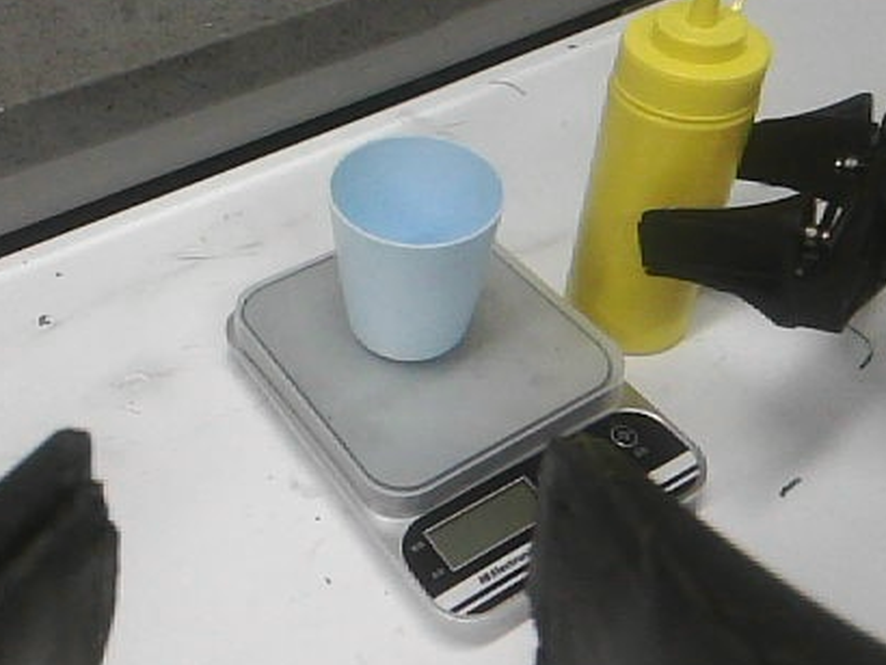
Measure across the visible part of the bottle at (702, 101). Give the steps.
Physical size ≈ 5.9 cm
Endpoints: (613, 76), (752, 115)
Size in the image = √((752 - 613)² + (115 - 76)²) = 144 px
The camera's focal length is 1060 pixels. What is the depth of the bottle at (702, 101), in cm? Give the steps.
Distance = focal length · physical size / size in the image = 1060 · 5.9 / 144 = 43.4 cm
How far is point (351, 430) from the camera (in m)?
0.456
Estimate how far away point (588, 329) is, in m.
0.500
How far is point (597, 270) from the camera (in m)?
0.514
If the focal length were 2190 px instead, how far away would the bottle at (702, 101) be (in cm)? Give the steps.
Distance = focal length · physical size / size in the image = 2190 · 5.9 / 144 = 89.7 cm
